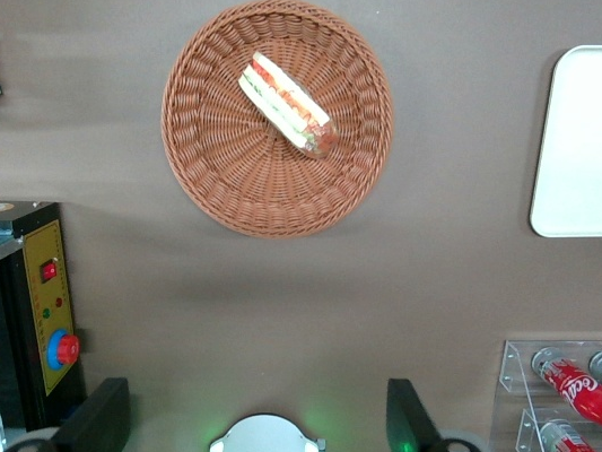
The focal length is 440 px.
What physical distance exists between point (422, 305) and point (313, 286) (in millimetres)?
179

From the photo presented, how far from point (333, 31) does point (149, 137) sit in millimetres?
284

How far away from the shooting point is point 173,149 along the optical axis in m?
0.566

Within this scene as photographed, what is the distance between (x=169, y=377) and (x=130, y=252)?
8.79 inches

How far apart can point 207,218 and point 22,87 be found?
301 mm

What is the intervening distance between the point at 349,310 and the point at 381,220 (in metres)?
0.152

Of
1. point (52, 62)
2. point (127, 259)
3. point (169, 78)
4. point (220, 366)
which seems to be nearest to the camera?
point (169, 78)

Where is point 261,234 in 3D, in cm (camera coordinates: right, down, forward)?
(-5.4, 1.2, 59.8)

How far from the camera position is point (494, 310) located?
0.702 metres

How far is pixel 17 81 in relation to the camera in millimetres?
589

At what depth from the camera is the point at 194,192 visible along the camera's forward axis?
0.582 m

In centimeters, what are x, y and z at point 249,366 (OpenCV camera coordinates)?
(-8.6, 23.2, 71.2)

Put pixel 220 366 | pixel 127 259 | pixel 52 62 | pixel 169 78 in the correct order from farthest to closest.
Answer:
pixel 220 366 > pixel 127 259 > pixel 52 62 > pixel 169 78

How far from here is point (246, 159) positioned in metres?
0.613

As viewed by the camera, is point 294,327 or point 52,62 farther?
point 294,327

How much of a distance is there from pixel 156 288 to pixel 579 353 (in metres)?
0.701

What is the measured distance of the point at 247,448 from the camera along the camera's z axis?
0.660m

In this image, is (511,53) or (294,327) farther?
(294,327)

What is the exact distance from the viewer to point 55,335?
0.605m

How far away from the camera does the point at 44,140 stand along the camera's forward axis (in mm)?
609

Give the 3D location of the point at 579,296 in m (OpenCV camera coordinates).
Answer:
(0.448, 0.114, 0.701)

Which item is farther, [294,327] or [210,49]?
[294,327]

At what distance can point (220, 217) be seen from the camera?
0.590m
